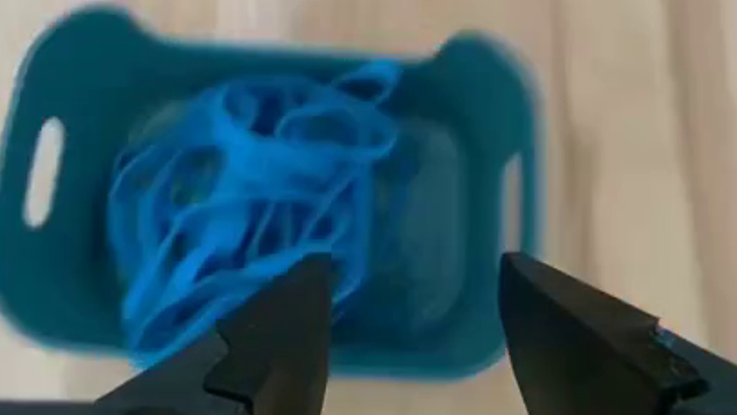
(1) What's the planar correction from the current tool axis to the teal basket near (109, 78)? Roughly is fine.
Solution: Needs 10 centimetres to the left and 2 centimetres up to point at the teal basket.
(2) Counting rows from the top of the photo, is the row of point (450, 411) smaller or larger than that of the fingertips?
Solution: The row number is larger for point (450, 411).
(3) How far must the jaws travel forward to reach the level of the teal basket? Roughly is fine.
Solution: Still 10 centimetres.
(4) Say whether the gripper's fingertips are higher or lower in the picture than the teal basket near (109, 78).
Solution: The gripper's fingertips are lower in the picture.
